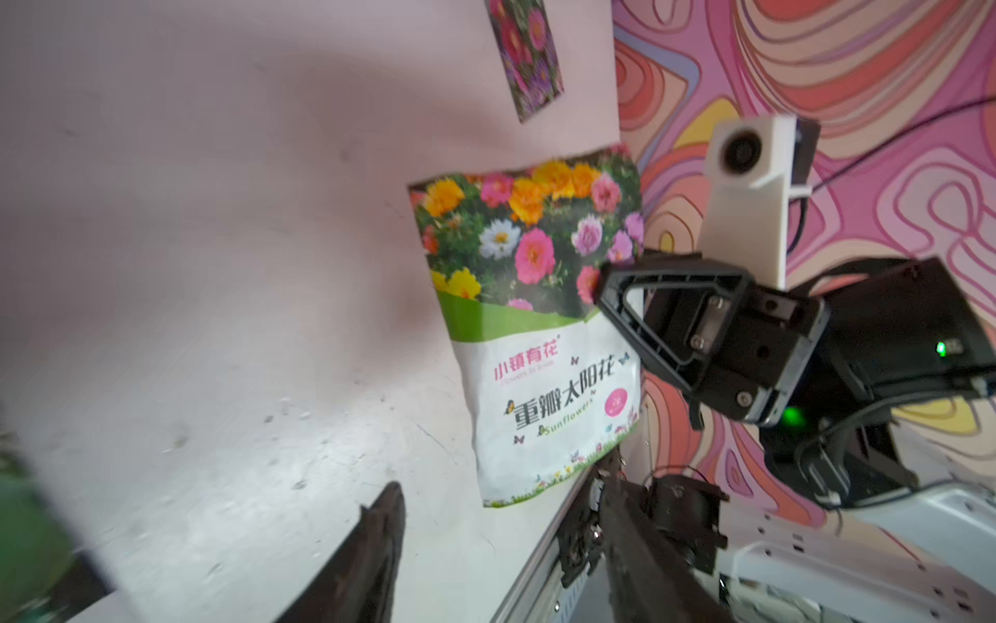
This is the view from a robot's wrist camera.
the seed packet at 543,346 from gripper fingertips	7.0cm
